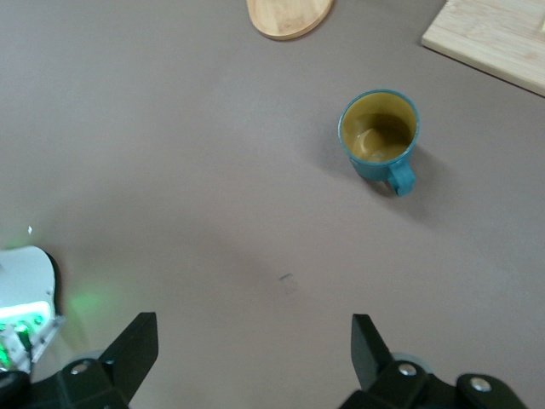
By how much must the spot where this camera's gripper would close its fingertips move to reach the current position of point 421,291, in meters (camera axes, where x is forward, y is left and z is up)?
(0.230, -0.186, -0.038)

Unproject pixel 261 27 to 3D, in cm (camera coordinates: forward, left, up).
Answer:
(51.4, 2.2, 28.2)

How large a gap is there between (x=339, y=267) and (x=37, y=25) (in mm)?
824

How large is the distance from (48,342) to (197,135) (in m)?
0.448

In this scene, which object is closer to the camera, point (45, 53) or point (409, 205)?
point (409, 205)

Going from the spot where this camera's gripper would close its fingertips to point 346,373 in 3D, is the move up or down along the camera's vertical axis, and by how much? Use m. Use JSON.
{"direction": "down", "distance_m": 0.143}

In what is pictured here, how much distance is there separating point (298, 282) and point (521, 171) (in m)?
0.298

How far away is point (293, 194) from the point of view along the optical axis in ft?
1.528

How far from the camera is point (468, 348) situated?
0.369m

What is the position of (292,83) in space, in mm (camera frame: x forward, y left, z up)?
(493, -26, 186)

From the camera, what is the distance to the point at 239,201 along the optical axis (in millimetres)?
491

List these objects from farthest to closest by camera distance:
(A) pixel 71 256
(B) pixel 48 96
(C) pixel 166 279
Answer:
1. (B) pixel 48 96
2. (A) pixel 71 256
3. (C) pixel 166 279

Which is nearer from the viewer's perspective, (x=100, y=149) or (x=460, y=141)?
(x=460, y=141)

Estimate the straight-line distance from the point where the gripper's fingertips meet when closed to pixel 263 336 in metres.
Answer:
0.305

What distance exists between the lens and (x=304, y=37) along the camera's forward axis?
0.497 m

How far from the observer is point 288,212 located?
1.523 ft

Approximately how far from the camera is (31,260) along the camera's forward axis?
1.938 ft

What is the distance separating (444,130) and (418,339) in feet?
0.845

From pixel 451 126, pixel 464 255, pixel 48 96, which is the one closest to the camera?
pixel 464 255

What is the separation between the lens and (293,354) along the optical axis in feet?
1.416

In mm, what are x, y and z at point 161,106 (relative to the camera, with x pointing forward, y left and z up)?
(569, 197, 175)

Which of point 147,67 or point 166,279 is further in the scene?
point 147,67

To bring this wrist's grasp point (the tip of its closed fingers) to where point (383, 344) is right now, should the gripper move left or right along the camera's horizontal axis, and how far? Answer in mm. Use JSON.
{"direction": "right", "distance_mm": 51}

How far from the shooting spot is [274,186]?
477 millimetres

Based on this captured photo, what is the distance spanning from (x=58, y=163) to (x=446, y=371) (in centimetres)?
72.1

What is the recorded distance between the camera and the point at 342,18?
1.582 feet

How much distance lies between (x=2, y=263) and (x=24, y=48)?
1.583 ft
